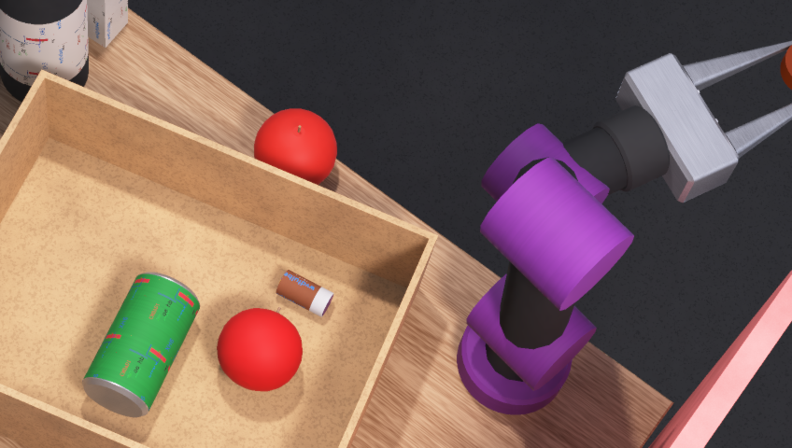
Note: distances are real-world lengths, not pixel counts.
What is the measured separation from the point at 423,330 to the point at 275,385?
17.2 cm

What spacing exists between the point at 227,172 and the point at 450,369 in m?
0.285

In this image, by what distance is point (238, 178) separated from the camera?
1702 mm

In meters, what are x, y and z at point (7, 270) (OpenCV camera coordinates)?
(-0.369, 0.044, 1.714)

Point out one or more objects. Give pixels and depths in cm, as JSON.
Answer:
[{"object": "can", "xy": [141, 344], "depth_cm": 163.0}]

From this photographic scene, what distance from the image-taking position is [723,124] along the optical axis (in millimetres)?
2964

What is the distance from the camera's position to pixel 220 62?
9.466 ft

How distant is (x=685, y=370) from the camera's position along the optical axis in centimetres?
276.1

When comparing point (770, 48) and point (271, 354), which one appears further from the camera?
point (770, 48)

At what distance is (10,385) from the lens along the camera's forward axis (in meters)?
1.665

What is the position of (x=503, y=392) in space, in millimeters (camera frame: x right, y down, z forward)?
(101, 158, 1695)

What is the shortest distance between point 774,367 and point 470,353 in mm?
1197

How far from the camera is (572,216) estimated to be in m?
1.370

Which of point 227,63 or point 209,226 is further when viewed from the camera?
point 227,63

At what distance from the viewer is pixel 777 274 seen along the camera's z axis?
285.5 centimetres

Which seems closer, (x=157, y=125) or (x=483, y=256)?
(x=157, y=125)

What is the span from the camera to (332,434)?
168.7 centimetres

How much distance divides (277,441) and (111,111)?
34.4 cm
